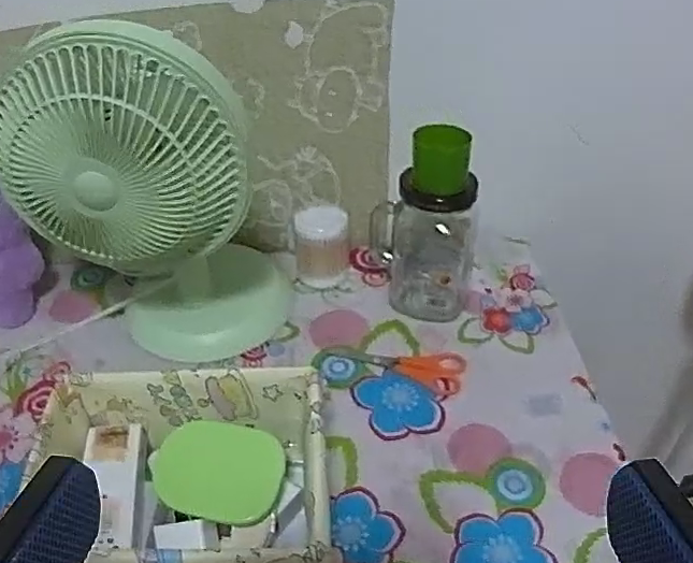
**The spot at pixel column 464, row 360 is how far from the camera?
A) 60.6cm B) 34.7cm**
A

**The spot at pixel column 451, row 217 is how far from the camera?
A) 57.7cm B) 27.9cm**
A

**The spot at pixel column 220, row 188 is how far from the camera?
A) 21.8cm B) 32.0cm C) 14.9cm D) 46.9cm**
D

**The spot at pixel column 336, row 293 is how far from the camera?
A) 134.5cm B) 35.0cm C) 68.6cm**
C

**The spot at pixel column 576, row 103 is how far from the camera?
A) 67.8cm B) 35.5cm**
A

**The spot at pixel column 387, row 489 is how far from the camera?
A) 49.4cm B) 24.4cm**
A

